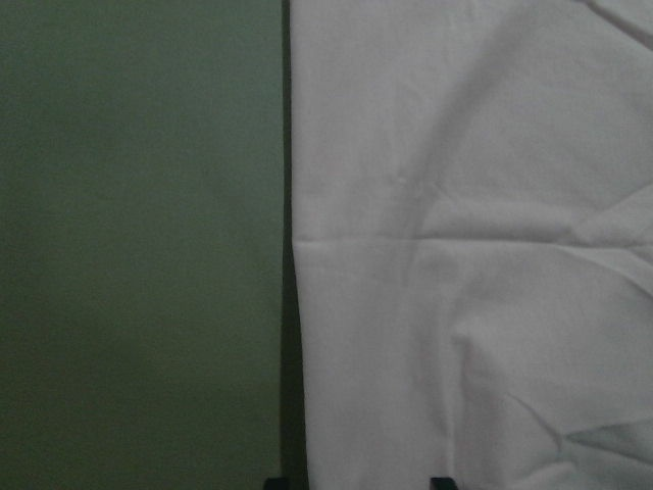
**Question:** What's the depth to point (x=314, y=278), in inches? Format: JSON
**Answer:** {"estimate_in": 7}

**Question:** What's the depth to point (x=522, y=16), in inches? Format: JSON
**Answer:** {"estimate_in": 8}

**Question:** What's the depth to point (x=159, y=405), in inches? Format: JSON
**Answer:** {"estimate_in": 6}

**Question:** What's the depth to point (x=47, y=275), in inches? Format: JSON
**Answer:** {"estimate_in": 6}

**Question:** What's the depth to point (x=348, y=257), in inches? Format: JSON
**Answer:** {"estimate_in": 7}

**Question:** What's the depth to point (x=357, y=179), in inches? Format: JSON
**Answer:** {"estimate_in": 7}

